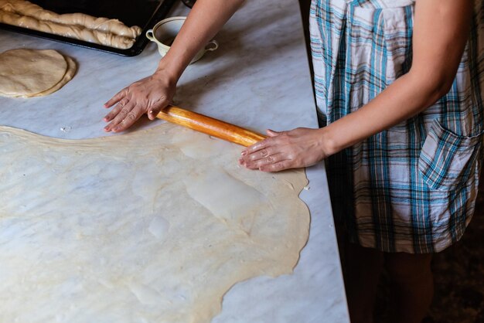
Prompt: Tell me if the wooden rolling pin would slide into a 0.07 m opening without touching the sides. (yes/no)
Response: yes

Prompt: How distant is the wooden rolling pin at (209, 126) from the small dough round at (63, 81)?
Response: 0.40 m

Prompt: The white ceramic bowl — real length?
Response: 0.16 m

